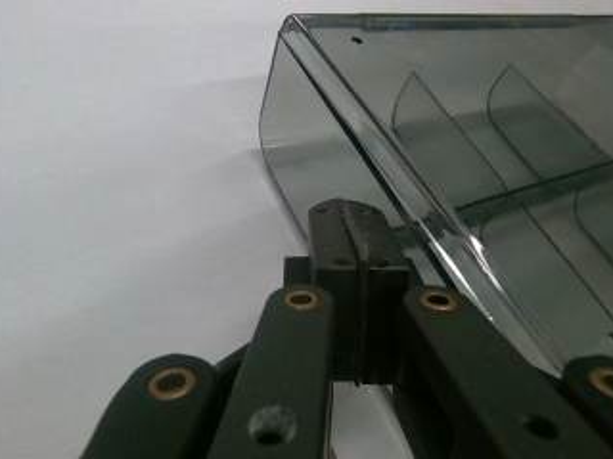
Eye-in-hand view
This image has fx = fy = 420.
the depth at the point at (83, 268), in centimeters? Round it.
Looks like 11 centimeters.

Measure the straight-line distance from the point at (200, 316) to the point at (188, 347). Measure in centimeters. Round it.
It's about 1 centimeter.

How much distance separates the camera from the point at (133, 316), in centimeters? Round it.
11 centimeters.

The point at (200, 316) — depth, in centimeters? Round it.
Maybe 11 centimeters.

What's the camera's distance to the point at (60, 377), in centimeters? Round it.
Its depth is about 9 centimeters.

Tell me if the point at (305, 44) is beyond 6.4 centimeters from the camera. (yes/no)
yes

